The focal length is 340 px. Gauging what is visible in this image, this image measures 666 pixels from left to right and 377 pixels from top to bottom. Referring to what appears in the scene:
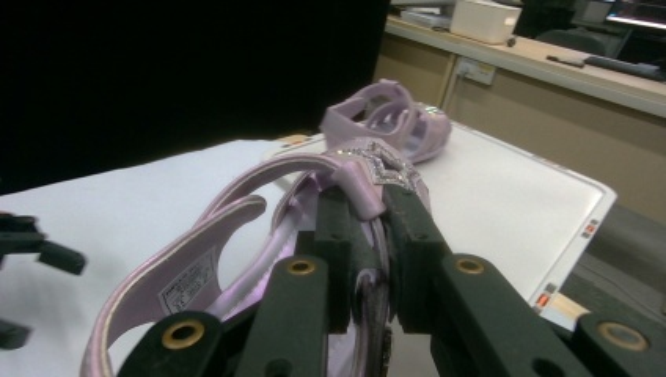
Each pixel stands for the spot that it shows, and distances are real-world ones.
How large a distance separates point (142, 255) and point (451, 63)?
159.5cm

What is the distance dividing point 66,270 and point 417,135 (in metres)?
0.360

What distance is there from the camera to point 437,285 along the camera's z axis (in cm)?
7.3

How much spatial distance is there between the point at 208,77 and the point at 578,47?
2286 millimetres

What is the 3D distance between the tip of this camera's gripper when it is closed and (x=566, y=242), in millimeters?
220

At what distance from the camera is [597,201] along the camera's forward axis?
310 mm

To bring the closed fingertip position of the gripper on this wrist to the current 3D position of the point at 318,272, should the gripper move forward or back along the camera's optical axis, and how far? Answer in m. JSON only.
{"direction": "back", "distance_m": 0.043}

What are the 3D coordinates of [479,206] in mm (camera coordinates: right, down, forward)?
(121, 15, 280)

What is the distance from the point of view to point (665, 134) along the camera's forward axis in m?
1.182

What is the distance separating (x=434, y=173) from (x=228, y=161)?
1.315 feet

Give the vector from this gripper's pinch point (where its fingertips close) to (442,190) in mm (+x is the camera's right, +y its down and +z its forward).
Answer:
(85, -4, 181)

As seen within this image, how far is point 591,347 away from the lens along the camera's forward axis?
0.055m

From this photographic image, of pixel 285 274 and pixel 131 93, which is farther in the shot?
pixel 131 93

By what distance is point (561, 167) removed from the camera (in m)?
0.362

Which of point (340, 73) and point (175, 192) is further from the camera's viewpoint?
point (340, 73)

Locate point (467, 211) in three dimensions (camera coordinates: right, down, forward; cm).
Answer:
(10.8, 1.8, 27.2)

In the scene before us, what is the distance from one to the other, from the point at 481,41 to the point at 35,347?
5.836 feet

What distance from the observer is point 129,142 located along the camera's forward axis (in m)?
1.087

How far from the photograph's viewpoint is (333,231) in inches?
3.23

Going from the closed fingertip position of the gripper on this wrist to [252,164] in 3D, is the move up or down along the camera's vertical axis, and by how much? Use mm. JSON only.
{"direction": "up", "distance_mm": 50}

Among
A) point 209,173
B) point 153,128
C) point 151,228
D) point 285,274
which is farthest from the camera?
point 153,128

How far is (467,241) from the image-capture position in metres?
0.241

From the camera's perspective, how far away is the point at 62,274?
374 mm

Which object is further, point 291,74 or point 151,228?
point 291,74

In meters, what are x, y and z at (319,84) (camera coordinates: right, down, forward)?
(-0.056, -0.451, 1.477)

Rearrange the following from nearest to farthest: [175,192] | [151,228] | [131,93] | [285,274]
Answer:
[285,274]
[151,228]
[175,192]
[131,93]

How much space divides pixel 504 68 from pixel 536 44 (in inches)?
16.16
